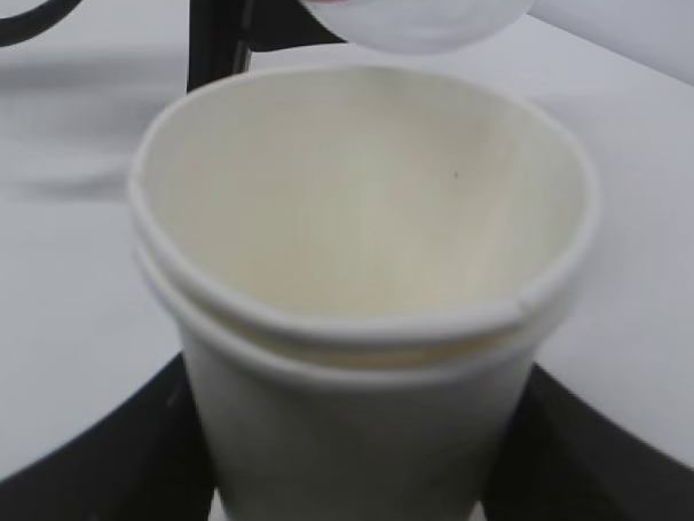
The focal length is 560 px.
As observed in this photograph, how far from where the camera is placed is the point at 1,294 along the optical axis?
0.645ft

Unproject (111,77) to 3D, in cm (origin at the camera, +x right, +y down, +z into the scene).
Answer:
(-15.8, -12.3, 37.8)

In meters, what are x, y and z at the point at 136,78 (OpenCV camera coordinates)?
(-0.141, -0.123, 0.378)

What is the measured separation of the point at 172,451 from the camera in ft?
0.27

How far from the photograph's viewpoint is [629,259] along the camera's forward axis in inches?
8.73

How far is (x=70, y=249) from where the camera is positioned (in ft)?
0.72

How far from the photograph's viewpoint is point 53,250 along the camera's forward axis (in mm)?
218

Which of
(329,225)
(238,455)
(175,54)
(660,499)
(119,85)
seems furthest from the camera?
(175,54)

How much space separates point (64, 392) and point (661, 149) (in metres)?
0.31

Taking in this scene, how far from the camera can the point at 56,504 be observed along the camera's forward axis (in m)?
0.06

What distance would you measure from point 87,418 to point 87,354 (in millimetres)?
26

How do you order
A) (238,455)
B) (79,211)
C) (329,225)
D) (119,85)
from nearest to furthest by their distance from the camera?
1. (238,455)
2. (329,225)
3. (79,211)
4. (119,85)

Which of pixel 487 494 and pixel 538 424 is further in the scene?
pixel 487 494

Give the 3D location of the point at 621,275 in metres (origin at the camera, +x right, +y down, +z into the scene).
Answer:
(0.103, 0.006, 0.213)

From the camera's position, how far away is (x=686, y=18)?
0.40 m

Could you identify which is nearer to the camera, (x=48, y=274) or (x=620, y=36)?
(x=48, y=274)

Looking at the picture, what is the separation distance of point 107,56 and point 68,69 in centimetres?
3.4

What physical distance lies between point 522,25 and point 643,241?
364 mm

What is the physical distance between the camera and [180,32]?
18.56 inches

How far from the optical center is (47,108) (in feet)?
1.08

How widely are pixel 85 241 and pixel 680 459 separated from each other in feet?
0.70

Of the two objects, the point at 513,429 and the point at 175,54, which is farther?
the point at 175,54

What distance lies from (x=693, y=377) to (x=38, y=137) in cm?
31.2
